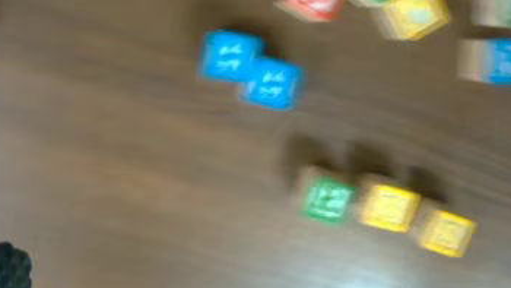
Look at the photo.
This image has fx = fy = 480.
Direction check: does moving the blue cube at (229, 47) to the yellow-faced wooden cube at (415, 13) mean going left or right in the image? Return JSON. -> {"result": "right"}
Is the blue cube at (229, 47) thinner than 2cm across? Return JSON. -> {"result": false}
